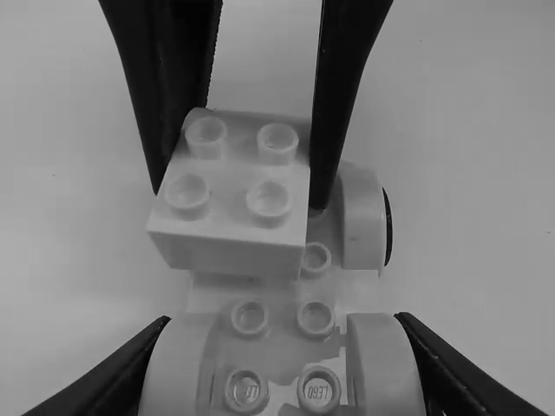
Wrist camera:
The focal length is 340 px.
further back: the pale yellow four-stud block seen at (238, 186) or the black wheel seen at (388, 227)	The black wheel
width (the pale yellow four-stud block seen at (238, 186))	32 mm
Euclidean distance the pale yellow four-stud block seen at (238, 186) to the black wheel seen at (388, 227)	46 mm
